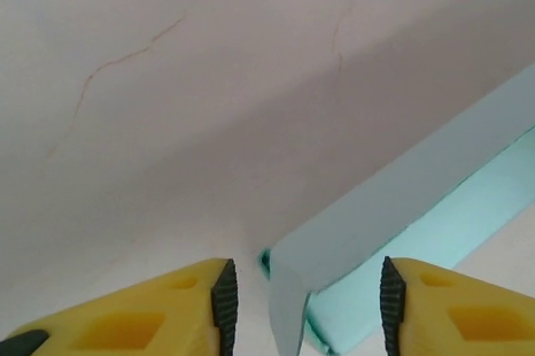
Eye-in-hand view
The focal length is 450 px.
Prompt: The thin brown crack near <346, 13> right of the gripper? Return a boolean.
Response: True

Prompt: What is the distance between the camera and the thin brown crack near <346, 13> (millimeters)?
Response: 315

